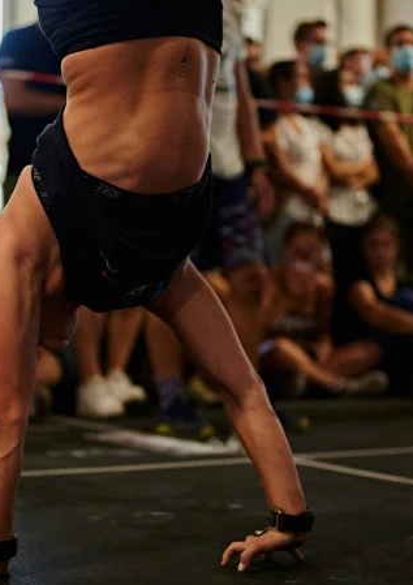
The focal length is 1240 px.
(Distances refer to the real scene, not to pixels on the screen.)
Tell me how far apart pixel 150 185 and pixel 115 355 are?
349 centimetres

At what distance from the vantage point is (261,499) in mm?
3207

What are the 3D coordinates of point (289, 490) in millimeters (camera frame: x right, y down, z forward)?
(159, 378, 2404)

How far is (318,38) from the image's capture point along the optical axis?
23.5ft

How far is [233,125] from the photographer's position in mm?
4844

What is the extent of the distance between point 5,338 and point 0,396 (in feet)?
0.35

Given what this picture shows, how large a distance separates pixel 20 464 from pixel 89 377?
3.22 m

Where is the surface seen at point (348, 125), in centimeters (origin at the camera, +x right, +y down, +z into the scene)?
(79, -93, 691)

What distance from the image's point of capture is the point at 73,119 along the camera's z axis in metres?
2.17

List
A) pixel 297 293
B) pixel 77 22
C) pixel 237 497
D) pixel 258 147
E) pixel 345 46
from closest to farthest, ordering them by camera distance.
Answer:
1. pixel 77 22
2. pixel 237 497
3. pixel 258 147
4. pixel 297 293
5. pixel 345 46

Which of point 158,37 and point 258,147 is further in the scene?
point 258,147

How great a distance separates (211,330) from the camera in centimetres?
241

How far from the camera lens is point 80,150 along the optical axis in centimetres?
215

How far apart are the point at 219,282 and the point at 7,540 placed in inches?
144

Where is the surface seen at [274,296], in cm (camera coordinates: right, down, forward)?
(34, 2, 623)

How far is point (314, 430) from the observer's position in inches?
190

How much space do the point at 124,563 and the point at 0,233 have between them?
697 mm

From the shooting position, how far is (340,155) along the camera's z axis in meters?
6.79

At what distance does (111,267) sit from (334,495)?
1327mm

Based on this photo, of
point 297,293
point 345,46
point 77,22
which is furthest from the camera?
point 345,46

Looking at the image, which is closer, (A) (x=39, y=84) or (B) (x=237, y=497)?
(B) (x=237, y=497)

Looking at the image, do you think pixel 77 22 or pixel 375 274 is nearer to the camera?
pixel 77 22

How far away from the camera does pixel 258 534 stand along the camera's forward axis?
240 cm
